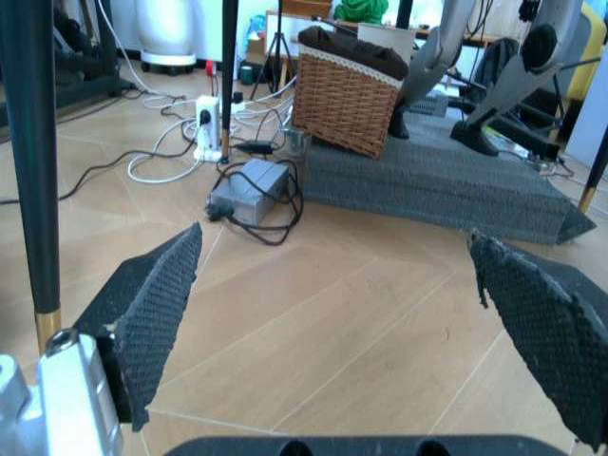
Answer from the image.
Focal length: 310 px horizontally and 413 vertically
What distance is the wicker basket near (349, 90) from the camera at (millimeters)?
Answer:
~870 mm
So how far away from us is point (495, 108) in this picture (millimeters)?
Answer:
~1048 mm
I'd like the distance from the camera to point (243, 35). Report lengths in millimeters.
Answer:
~2398 mm
